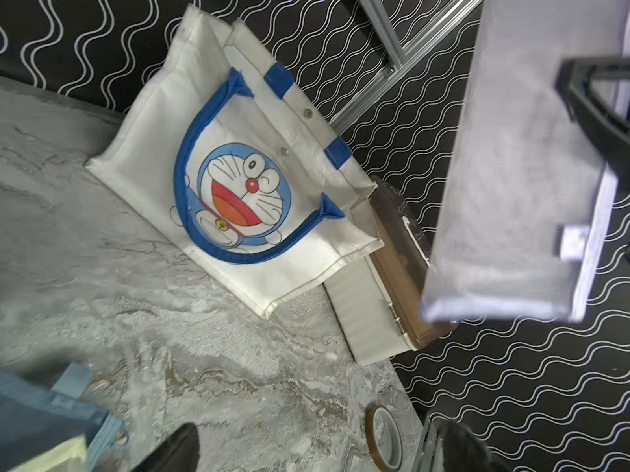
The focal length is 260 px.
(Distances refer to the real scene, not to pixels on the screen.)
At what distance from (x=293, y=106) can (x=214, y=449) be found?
17.23 inches

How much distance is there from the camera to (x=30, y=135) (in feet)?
0.907

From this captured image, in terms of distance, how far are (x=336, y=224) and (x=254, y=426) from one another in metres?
0.252

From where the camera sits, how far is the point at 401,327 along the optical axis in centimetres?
42.9

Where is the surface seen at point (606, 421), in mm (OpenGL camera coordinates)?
(508, -302, -456)

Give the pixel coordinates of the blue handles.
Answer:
(181, 175)

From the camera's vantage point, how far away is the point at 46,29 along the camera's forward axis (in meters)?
0.312

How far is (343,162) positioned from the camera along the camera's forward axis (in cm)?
45.5

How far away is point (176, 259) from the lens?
13.43 inches

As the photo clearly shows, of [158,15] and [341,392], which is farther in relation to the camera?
[341,392]

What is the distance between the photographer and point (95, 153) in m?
0.314

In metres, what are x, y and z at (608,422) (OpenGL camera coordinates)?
(0.509, -0.302, -0.455)

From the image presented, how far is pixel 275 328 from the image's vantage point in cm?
41.4

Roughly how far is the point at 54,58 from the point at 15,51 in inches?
1.28

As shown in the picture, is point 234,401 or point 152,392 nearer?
point 152,392

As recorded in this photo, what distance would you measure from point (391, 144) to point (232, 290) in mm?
529

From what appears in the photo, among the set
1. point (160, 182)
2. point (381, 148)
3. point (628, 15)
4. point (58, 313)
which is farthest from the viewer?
point (381, 148)

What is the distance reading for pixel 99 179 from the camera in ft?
1.010
